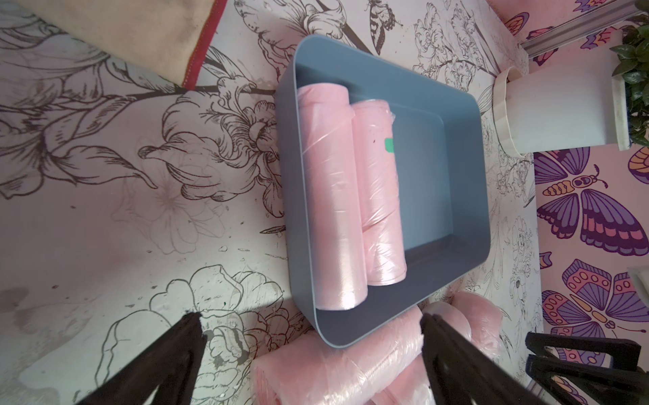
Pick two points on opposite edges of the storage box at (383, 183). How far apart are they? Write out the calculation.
Actual size ≈ 18.3 cm
Endpoints: (373, 56), (395, 316)
Size in the image = √((395 - 373)² + (316 - 56)²) = 261 px
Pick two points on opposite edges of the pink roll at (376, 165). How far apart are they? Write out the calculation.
Actual size ≈ 12.3 cm
Endpoints: (370, 100), (387, 284)
Size in the image = √((387 - 370)² + (284 - 100)²) = 185 px
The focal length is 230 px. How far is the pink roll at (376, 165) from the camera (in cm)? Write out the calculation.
Depth = focal length · actual size / size in the image = 230 · 12.3 / 185 = 15.3 cm
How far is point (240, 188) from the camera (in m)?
0.151
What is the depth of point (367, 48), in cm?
22.8
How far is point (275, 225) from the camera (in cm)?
16.4
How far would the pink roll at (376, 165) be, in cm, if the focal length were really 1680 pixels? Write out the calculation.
Depth = focal length · actual size / size in the image = 1680 · 12.3 / 185 = 111.7 cm
